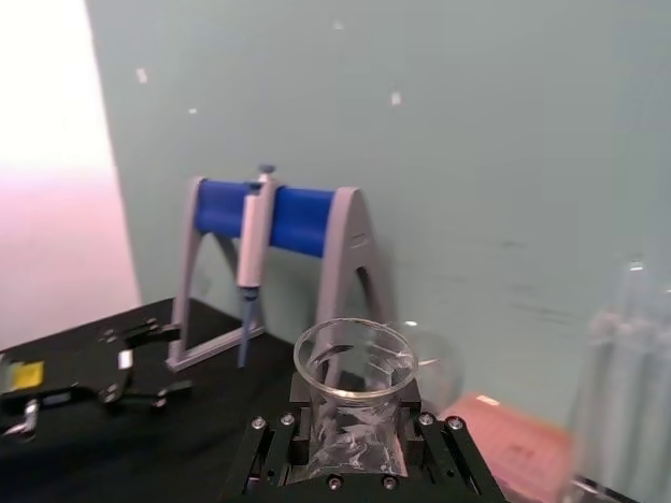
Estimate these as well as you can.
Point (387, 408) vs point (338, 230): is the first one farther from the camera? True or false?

false

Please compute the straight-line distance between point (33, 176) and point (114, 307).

36.2 centimeters

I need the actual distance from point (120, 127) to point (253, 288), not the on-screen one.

69.1 centimeters

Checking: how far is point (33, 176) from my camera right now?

90.2 centimeters

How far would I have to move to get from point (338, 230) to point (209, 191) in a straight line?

24.5 centimeters

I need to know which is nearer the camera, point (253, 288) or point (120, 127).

point (253, 288)

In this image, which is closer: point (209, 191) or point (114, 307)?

point (209, 191)

